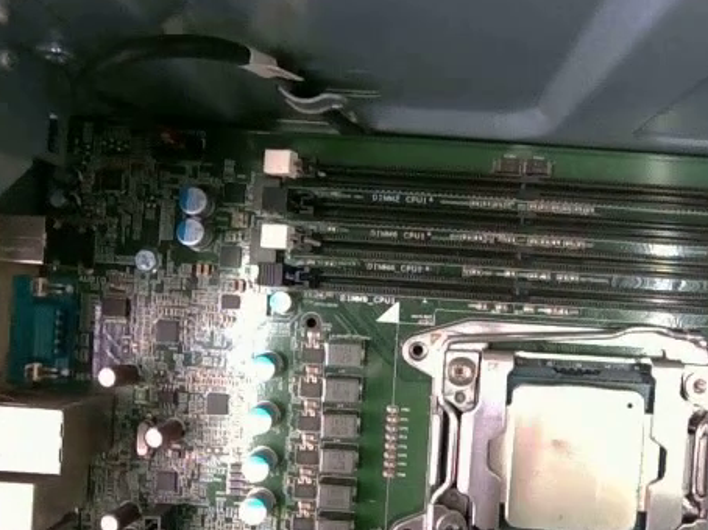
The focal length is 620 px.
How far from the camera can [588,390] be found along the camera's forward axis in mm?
169

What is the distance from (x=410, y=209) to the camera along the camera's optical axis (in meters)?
0.18

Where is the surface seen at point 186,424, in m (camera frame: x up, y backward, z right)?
(-0.048, -0.187, -0.050)

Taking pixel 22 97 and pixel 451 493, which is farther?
pixel 451 493

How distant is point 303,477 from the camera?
7.18 inches

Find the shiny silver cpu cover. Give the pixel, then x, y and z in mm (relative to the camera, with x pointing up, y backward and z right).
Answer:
(571,357), at (-27, -173, 63)

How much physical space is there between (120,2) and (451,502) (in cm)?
14.8

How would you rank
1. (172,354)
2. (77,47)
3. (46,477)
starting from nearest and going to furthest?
(77,47)
(46,477)
(172,354)

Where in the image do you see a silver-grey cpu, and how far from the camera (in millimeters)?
(577, 460), 168 millimeters

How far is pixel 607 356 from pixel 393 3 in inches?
4.53

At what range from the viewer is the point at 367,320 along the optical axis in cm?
18.4

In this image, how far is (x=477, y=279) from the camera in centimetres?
18.1

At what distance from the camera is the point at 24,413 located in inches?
6.32

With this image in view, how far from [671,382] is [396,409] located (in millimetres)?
80

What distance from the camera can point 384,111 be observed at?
0.18 m

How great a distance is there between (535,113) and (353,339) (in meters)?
0.08

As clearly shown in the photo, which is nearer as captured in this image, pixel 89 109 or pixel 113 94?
pixel 113 94

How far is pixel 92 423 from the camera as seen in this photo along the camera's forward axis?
179 millimetres

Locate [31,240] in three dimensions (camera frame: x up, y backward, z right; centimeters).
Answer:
(0.6, -16.7, -8.3)
